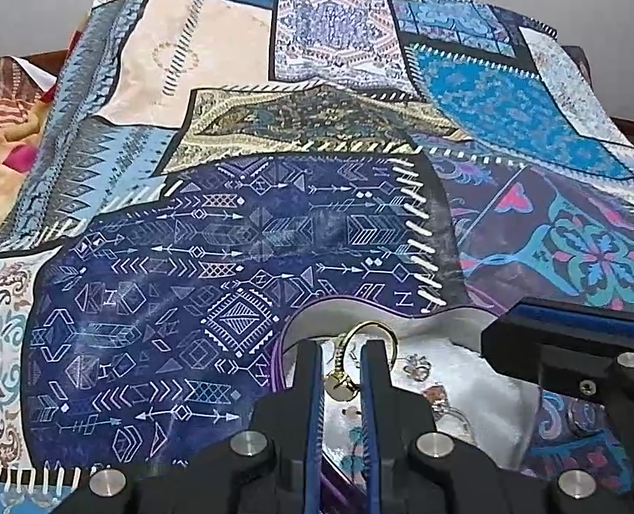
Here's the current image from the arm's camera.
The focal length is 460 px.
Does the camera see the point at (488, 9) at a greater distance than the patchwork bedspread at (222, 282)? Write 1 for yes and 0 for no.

1

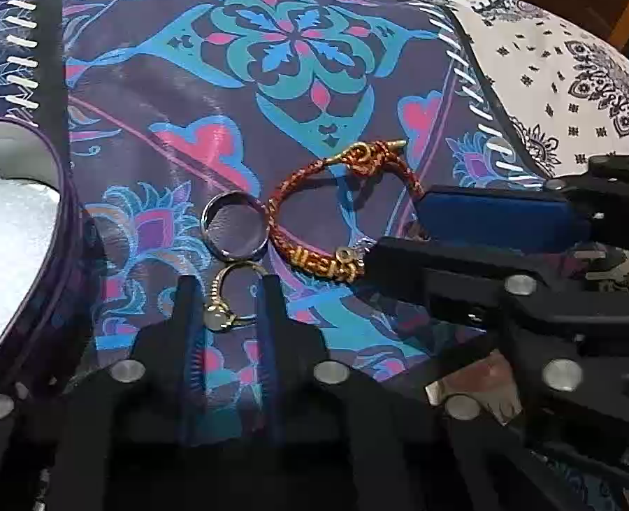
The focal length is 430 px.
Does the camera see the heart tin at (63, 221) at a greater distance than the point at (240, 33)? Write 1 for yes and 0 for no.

0

